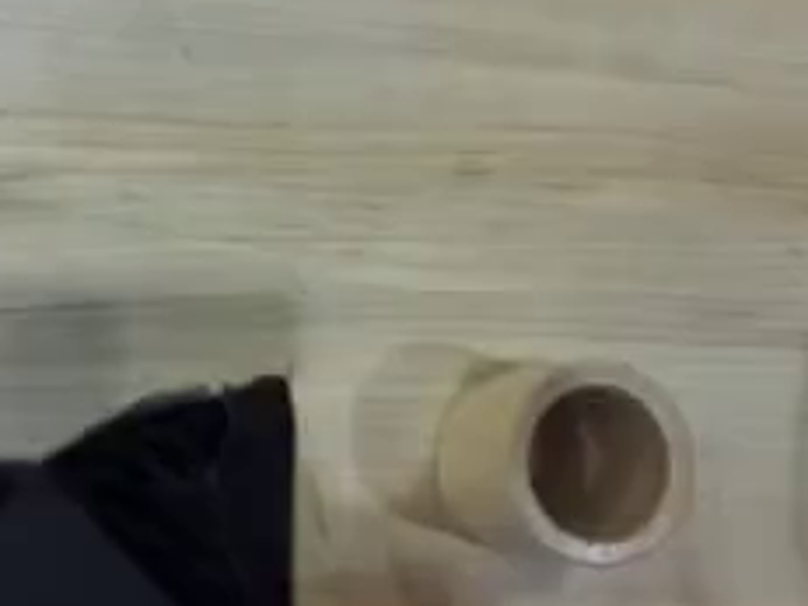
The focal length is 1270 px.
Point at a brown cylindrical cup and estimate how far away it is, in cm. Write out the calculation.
Position in the image: (564, 460)
Edges: (435, 465), (690, 465)
Size in pixels = 690 − 435 = 255 px
Real size ≈ 7.8 cm
Depth = focal length × real size / size in pixels = 1270 × 7.8 / 255 = 38.8 cm
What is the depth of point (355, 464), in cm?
40.5
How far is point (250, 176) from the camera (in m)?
0.408
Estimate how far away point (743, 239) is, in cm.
44.5
